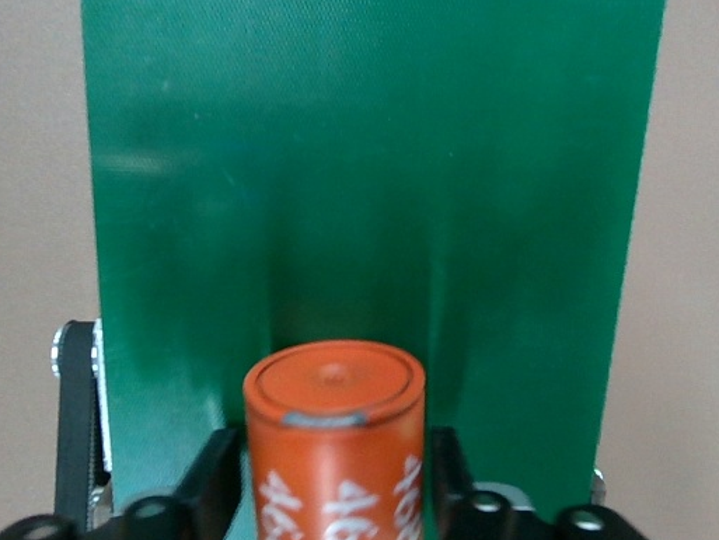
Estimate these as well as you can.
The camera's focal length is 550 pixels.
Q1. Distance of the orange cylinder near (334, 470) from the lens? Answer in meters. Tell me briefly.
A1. The orange cylinder near (334, 470) sits 0.12 meters from the camera.

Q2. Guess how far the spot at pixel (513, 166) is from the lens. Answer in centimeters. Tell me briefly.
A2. The estimated depth of the spot at pixel (513, 166) from the camera is 15 centimeters.

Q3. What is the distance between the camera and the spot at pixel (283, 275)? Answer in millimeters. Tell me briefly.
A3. The depth of the spot at pixel (283, 275) is 150 millimeters.

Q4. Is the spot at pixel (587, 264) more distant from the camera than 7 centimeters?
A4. yes

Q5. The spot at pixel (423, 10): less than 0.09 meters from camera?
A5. no

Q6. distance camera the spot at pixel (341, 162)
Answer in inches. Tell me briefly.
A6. Along the camera's viewing axis, the spot at pixel (341, 162) is 6 inches out.

